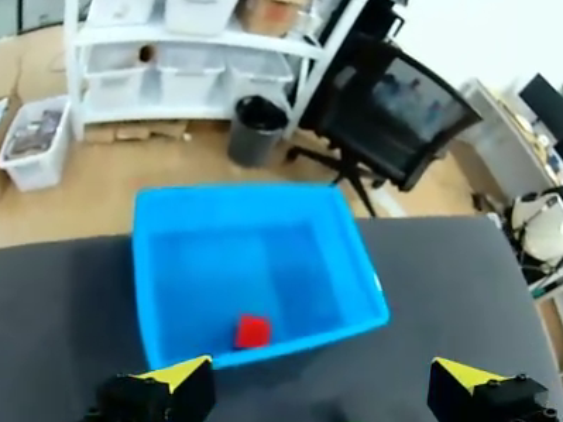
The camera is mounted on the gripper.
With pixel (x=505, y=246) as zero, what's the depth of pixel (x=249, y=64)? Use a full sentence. The camera's distance to pixel (x=249, y=64) is greater than its distance to pixel (x=505, y=246) by 78.7 centimetres.
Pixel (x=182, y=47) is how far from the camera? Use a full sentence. The depth of pixel (x=182, y=47) is 118.7 centimetres.
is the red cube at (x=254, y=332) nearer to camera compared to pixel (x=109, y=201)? Yes
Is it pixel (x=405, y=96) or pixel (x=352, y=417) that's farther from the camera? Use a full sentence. For pixel (x=405, y=96) versus pixel (x=352, y=417), the deeper object is pixel (x=405, y=96).
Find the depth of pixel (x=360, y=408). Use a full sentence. The distance from the camera to pixel (x=360, y=408) comes out to 26.9 centimetres.
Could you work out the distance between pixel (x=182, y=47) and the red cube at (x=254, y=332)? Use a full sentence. A straight line from pixel (x=182, y=47) to the red cube at (x=254, y=332) would be 135.4 centimetres long.
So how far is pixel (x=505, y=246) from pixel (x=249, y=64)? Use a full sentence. As the crow flies, pixel (x=505, y=246) to pixel (x=249, y=64) is 133.8 centimetres.
